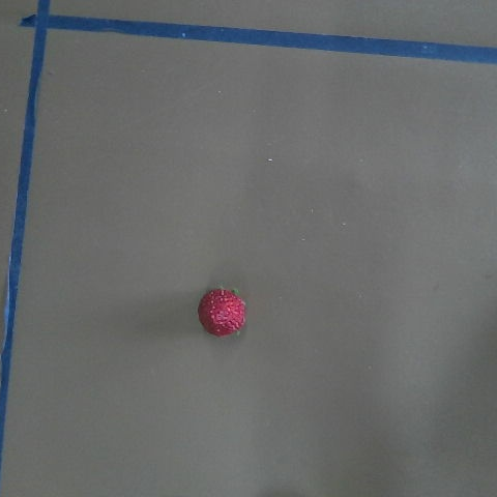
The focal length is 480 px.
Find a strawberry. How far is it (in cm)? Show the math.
Position in the image: (222, 310)
Edge pixels: (198, 312), (244, 312)
Size in pixels = 244 − 198 = 46 px
Actual size ≈ 3.0 cm
Distance = focal length × actual size / size in pixels = 480 × 3.0 / 46 = 31.3 cm
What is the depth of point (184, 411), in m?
0.345
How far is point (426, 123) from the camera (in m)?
0.306
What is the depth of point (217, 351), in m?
0.339
